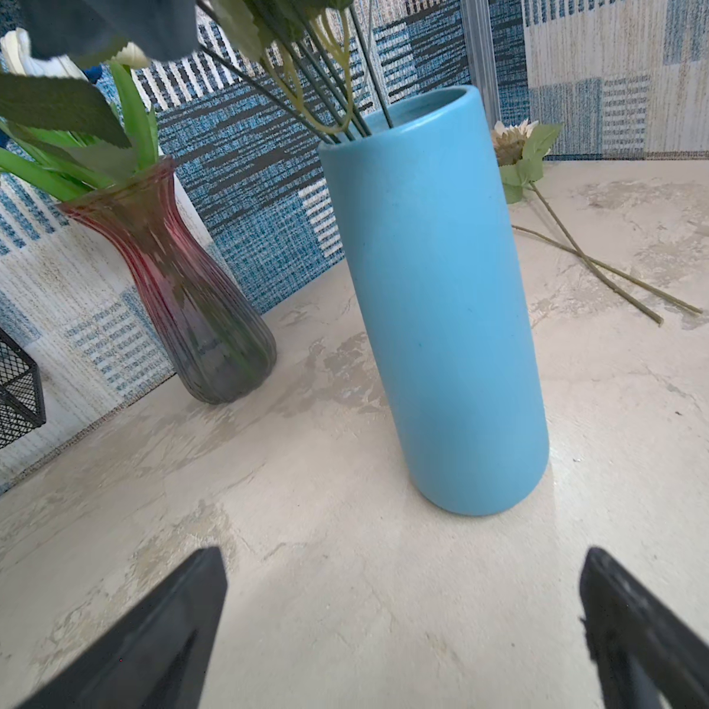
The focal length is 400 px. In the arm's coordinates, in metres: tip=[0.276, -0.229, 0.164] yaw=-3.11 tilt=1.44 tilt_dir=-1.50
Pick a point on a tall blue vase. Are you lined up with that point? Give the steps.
Tall blue vase: at (414, 183)
Where the gripper would land if lowered vertically: below the image
Error right in the image ≈ 0.024 m
Error up in the image ≈ 0.105 m
Image right, in the arm's axes = (cos(yaw), sin(yaw)) = (cos(-3.11), sin(-3.11)) = (-1.000, -0.032)
Image up, in the arm's axes = (-sin(yaw), cos(yaw)) = (0.032, -1.000)
Move = error right * image right + error up * image up = 0.024 * (-1.000, -0.032) + 0.105 * (0.032, -1.000) = (-0.021, -0.106) m
New position = tip + move = (0.276, -0.229) + (-0.021, -0.106) = (0.255, -0.335) m
Length of the move = sqrt((-0.021)^2 + (-0.106)^2) = 0.108 m
Lined up (within 0.02 m)? 0.108 >= 0.02, so no
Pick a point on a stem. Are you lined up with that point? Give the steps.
Stem: at (583, 257)
Where the gripper would land if lowered vertically: below the image
Error right in the image ≈ 0.177 m
Error up in the image ≈ 0.356 m
Image right, in the arm's axes = (cos(yaw), sin(yaw)) = (cos(-3.11), sin(-3.11)) = (-1.000, -0.032)
Image up, in the arm's axes = (-sin(yaw), cos(yaw)) = (0.032, -1.000)
Move = error right * image right + error up * image up = 0.177 * (-1.000, -0.032) + 0.356 * (0.032, -1.000) = (-0.166, -0.362) m
New position = tip + move = (0.276, -0.229) + (-0.166, -0.362) = (0.110, -0.591) m
Length of the move = sqrt((-0.166)^2 + (-0.362)^2) = 0.398 m
Lined up (within 0.02 m)? 0.398 >= 0.02, so no
